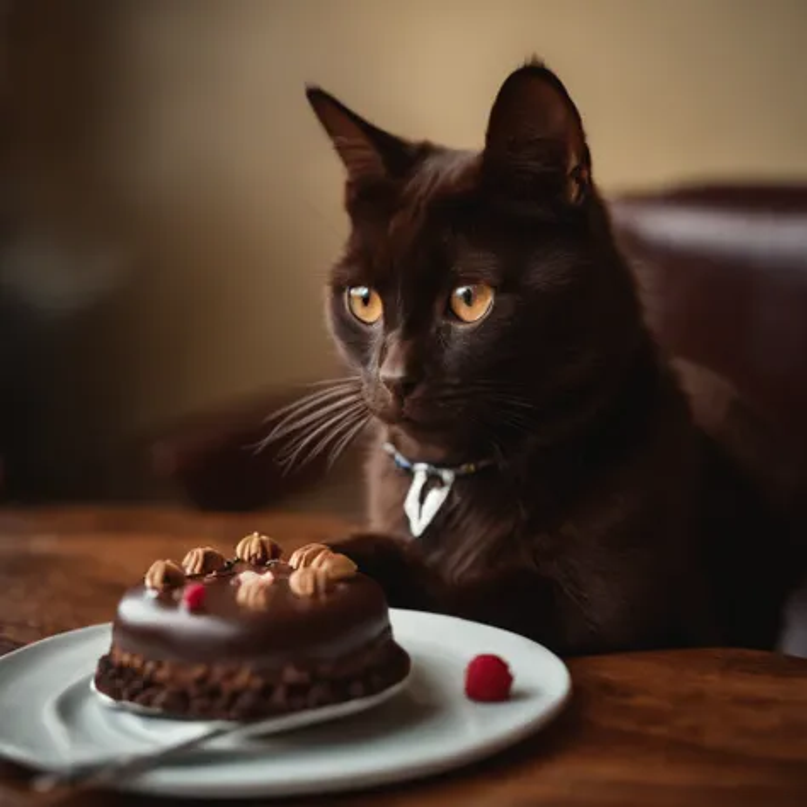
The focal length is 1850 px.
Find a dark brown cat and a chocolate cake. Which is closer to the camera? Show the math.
Dark brown cat: pixel (533, 395), depth ≈ 84.2 cm
Chocolate cake: pixel (252, 635), depth ≈ 65.7 cm
Depths: 65.7 < 84.2
Answer: chocolate cake
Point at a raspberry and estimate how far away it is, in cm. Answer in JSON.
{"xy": [487, 680], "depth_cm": 68.4}
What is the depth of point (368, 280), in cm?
86.4
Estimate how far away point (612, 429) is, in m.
0.871
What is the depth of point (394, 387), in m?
0.812
